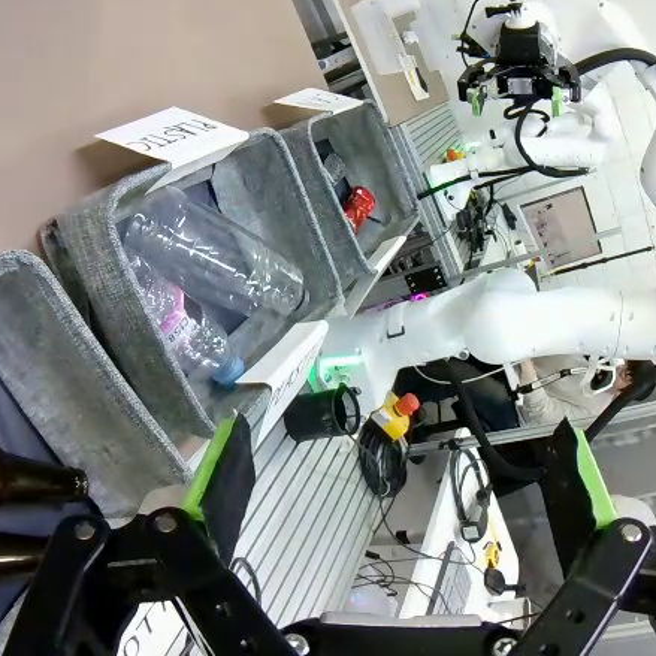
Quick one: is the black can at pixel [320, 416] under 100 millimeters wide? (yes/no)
Yes.
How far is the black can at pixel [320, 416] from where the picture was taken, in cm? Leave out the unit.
85.9
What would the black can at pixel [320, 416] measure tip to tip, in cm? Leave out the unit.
12.7
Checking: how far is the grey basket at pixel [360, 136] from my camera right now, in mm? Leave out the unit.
878
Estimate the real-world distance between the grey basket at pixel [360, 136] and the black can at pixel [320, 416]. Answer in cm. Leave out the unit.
47.2
